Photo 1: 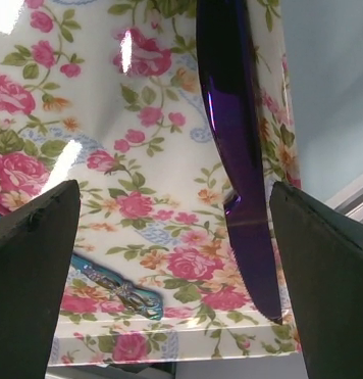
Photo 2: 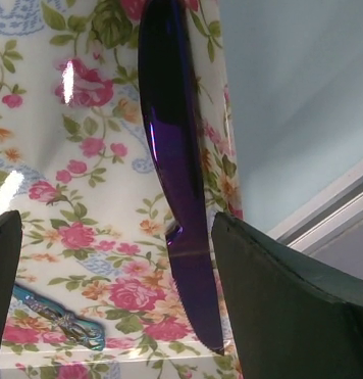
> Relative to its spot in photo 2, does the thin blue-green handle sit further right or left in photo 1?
right
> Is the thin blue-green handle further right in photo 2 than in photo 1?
no
